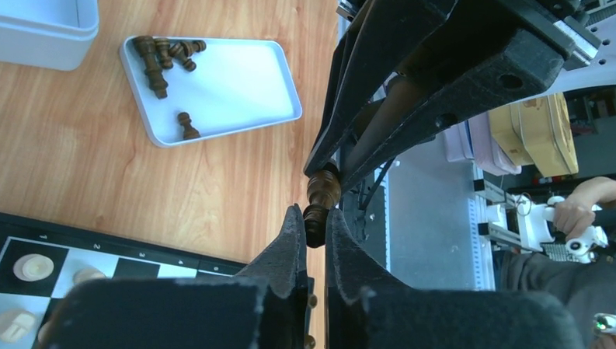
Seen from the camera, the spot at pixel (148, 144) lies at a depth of 300 mm.
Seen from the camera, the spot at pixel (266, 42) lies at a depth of 412 mm.
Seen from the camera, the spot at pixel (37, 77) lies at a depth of 254 mm.
